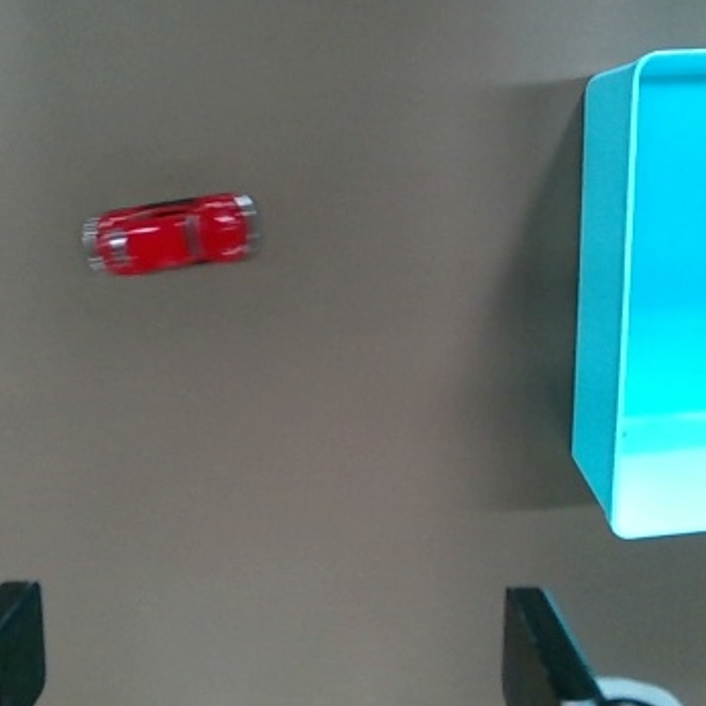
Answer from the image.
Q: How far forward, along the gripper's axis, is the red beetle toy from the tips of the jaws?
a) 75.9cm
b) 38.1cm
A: b
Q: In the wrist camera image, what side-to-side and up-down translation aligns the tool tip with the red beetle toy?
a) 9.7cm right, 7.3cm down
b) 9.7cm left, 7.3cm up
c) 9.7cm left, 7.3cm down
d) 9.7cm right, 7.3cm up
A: b
